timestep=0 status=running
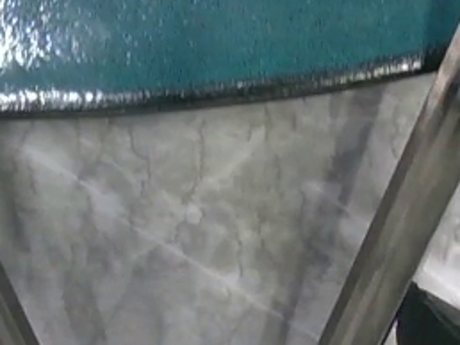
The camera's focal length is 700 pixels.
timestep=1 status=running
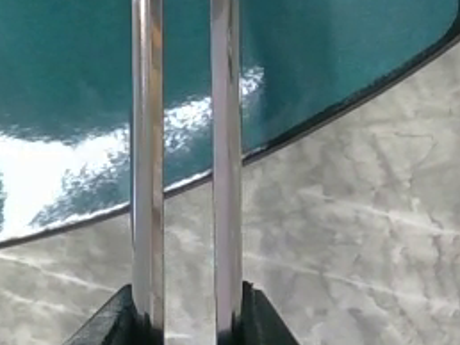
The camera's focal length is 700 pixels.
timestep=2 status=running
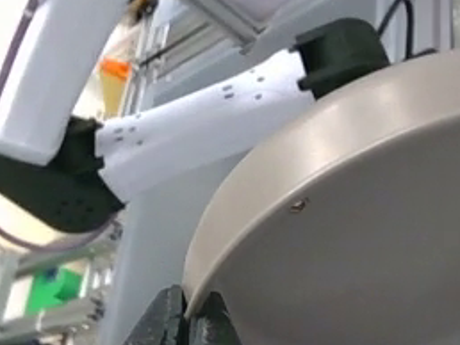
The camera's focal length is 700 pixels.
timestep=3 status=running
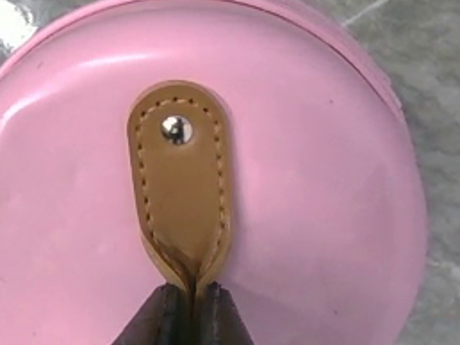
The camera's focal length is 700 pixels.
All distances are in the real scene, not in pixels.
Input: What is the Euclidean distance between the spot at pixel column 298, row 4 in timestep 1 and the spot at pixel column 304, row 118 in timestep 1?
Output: About 0.03 m
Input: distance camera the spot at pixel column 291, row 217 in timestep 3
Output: About 0.14 m
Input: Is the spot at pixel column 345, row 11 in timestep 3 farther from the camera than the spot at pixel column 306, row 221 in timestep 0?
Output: Yes
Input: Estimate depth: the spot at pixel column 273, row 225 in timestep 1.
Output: About 0.24 m
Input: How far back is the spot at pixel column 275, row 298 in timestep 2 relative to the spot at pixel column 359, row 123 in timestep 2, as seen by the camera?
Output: About 0.04 m
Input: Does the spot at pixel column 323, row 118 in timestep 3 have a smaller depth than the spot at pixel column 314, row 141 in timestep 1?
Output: Yes
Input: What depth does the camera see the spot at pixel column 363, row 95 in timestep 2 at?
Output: About 0.11 m
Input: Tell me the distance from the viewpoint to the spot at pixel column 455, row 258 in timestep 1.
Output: About 0.24 m
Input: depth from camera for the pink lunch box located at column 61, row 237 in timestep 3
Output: About 0.14 m
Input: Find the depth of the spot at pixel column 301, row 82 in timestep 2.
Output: About 0.57 m
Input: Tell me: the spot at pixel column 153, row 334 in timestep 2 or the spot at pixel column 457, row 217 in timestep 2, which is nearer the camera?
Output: The spot at pixel column 153, row 334 in timestep 2
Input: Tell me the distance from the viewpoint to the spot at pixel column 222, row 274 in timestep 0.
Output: About 0.15 m
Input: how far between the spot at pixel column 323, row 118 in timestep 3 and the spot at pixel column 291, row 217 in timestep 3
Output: About 0.02 m
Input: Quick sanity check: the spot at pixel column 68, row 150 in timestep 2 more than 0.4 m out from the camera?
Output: Yes
